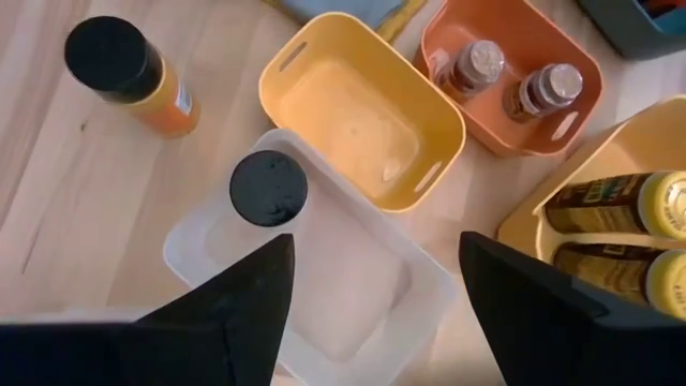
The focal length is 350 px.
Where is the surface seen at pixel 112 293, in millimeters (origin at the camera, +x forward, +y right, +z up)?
(288, -191, -82)

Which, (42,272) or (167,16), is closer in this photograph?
(42,272)

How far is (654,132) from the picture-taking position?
32.3 cm

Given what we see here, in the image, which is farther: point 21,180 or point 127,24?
point 21,180

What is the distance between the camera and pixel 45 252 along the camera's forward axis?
0.284 m

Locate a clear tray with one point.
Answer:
(321, 311)

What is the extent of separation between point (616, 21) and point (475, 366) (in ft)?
1.213

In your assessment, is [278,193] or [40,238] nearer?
[278,193]

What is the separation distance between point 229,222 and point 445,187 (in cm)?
20.2

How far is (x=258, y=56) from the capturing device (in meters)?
0.322

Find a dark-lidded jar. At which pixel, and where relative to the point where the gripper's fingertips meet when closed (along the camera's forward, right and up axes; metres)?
(268, 188), offset (0.093, -0.053, 0.022)

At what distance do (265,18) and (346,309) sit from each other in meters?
0.278

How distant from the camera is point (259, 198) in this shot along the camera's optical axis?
20.0cm

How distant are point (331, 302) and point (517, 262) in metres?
0.247

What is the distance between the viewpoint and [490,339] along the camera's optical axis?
0.090m

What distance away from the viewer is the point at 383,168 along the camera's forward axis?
32.6cm

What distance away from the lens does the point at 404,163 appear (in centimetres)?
32.9

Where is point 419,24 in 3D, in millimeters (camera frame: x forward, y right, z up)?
(346, 77, 169)

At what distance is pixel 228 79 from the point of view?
0.317 metres
